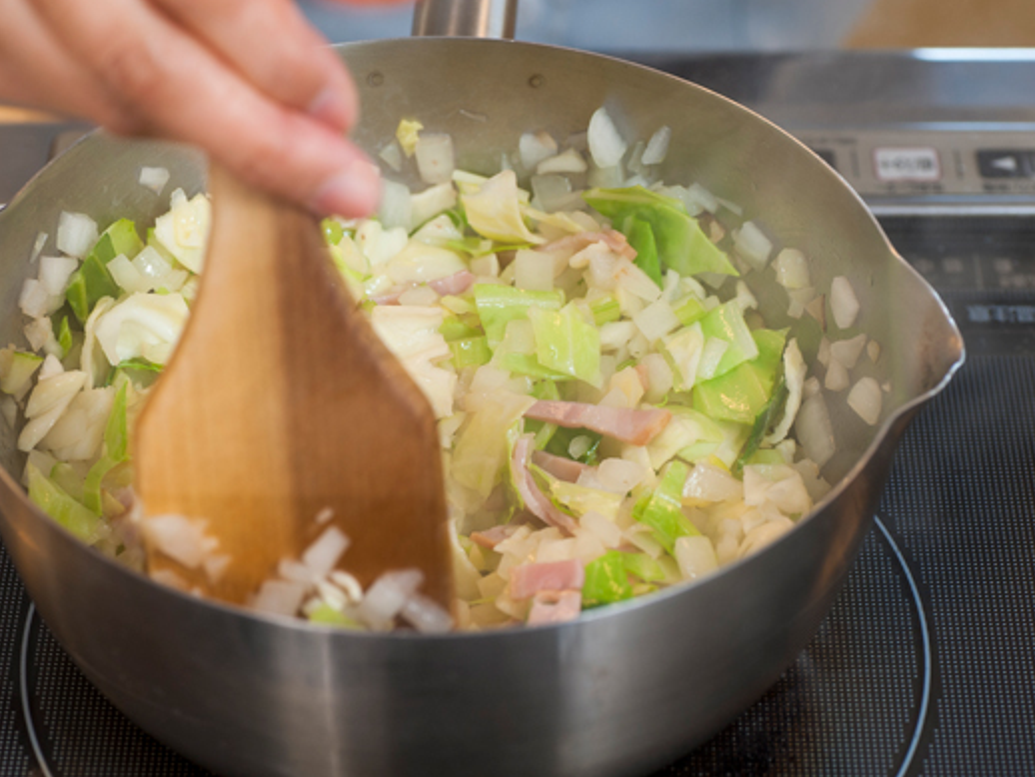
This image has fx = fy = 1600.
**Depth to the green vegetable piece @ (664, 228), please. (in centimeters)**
40

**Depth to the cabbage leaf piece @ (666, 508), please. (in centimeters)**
36

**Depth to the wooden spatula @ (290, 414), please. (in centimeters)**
31

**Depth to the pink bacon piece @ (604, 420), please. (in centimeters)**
37

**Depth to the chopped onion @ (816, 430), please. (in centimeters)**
38

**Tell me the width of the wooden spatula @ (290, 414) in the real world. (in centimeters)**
5

